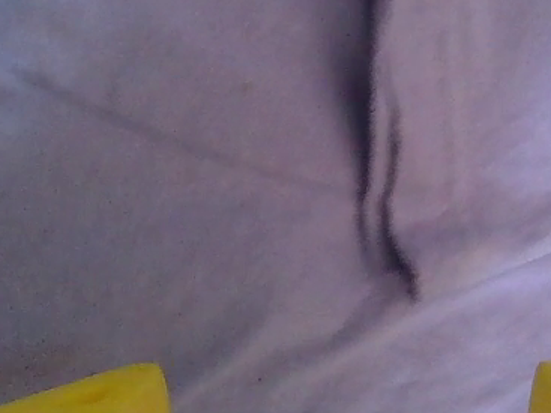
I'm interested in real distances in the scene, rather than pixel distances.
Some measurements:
Question: Say how far the point at x=430, y=96 is from the point at x=188, y=206. Roughly is fine.
Answer: 7 cm

Question: Which lies at the greater depth: the point at x=188, y=206 or the point at x=416, y=129?
Answer: The point at x=416, y=129

Question: I want to know how far the point at x=21, y=179 is from the camera. Roughly is fine.
Answer: 12 cm

Question: nearer the camera? the point at x=21, y=81 or the point at x=466, y=394
Answer: The point at x=21, y=81

Question: Where along the depth axis is the point at x=430, y=96, counting from the camera? Roughly is fine.
Answer: 15 cm

Question: Tell me the distance from the camera to the point at x=356, y=319. Roughly is fine.
Answer: 15 cm

